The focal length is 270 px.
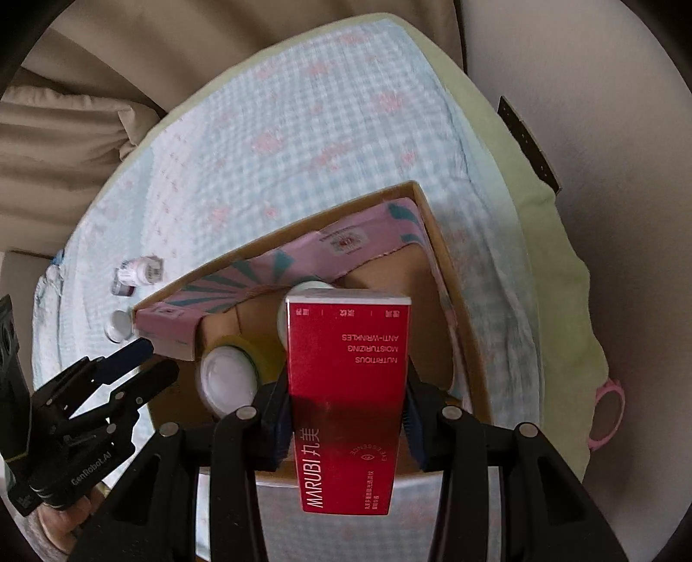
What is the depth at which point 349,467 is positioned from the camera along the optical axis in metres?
0.09

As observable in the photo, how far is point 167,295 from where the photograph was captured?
220mm

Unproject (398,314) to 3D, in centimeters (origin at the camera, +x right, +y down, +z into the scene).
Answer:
(1.8, 0.7, 8.4)

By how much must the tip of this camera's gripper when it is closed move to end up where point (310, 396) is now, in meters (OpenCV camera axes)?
(-0.013, 0.000, -0.042)

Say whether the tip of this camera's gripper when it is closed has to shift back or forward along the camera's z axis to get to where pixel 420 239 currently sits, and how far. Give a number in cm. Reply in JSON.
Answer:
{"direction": "forward", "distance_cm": 8.6}

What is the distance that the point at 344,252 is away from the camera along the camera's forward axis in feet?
0.69

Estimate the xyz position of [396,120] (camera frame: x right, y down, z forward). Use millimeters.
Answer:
(61, -200, 257)

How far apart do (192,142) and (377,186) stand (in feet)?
1.27

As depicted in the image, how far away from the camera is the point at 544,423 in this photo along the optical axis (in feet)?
0.61

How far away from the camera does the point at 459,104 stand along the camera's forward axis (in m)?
0.24

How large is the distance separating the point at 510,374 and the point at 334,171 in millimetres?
270

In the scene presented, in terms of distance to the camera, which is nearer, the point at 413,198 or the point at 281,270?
the point at 413,198

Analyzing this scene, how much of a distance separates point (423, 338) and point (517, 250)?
12.0 centimetres

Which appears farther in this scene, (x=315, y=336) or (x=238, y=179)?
(x=238, y=179)

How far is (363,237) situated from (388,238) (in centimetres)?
2.5

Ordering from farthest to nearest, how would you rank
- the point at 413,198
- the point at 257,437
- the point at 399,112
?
the point at 399,112 → the point at 413,198 → the point at 257,437

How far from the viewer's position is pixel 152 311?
0.809 ft

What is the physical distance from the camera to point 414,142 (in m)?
0.25

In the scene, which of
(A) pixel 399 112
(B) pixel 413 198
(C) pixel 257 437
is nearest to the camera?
(C) pixel 257 437

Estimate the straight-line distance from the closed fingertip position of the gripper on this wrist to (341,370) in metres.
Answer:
0.04

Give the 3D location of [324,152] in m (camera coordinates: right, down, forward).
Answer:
(-0.023, -0.163, 0.280)

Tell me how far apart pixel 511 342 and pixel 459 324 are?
0.11 meters

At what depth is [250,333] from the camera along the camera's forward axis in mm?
285

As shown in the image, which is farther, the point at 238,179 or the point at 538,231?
the point at 238,179

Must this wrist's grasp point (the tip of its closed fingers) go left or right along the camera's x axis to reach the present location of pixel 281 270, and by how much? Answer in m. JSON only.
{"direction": "left", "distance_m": 0.055}

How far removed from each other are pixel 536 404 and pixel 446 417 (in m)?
0.18

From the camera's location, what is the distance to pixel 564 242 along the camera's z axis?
0.20 meters
